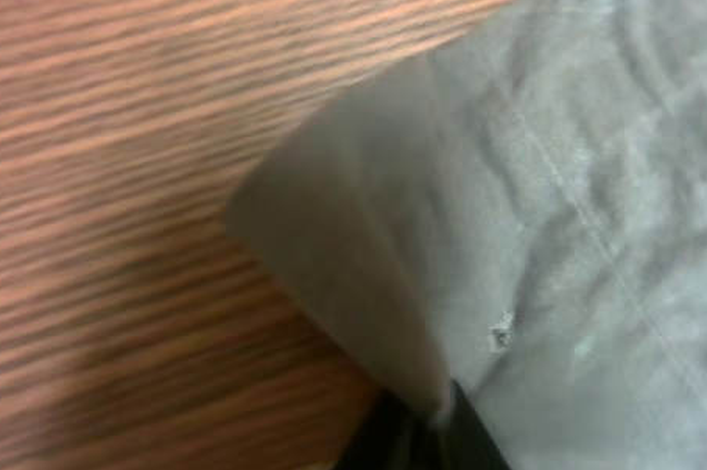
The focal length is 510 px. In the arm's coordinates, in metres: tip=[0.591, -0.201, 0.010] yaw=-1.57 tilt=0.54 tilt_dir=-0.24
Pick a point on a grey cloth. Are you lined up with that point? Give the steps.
Grey cloth: pixel (589, 218)
Going straight down, the gripper lands at: (422, 397)
Gap right in the picture ≈ 0.034 m
Gap up in the picture ≈ 0.035 m
Picture right, in the arm's axes = (cos(yaw), sin(yaw)) = (cos(-1.57), sin(-1.57)) = (0.001, -1.000)
Picture up, in the arm's axes = (-sin(yaw), cos(yaw)) = (1.000, 0.001)
Move = gap right × picture right + gap up × picture up = 0.034 × (0.001, -1.000) + 0.035 × (1.000, 0.001) = (0.035, -0.034) m
Goal = tip + move = (0.591, -0.201) + (0.035, -0.034) = (0.626, -0.235) m
Distance to move = √(0.035² + (-0.034)²) = 0.049 m
Lined up (within 0.02 m)? 0.049 ≥ 0.02, so no
